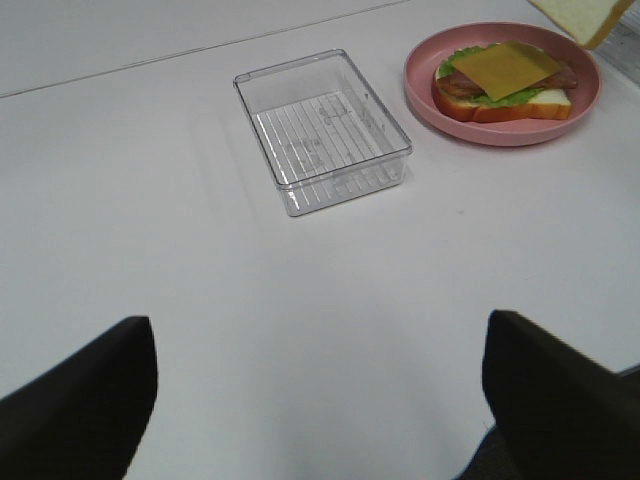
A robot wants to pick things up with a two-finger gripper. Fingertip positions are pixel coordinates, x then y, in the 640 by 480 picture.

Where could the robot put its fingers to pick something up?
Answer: [[355, 133], [393, 106]]

